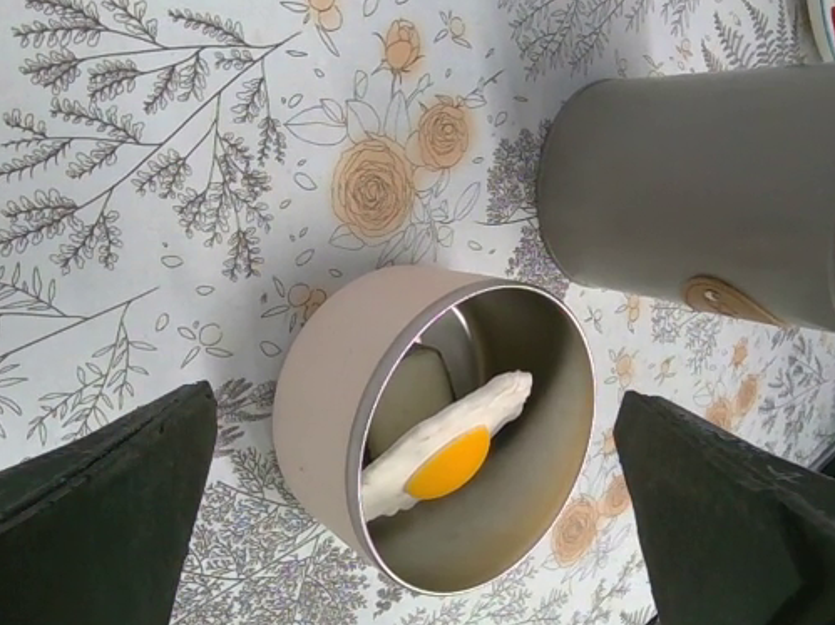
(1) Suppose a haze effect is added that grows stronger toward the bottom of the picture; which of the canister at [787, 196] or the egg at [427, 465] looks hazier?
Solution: the egg
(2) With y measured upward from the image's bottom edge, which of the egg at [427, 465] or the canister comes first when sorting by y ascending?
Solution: the egg
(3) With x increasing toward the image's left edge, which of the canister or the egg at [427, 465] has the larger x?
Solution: the egg
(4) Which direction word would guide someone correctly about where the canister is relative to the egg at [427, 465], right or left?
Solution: right
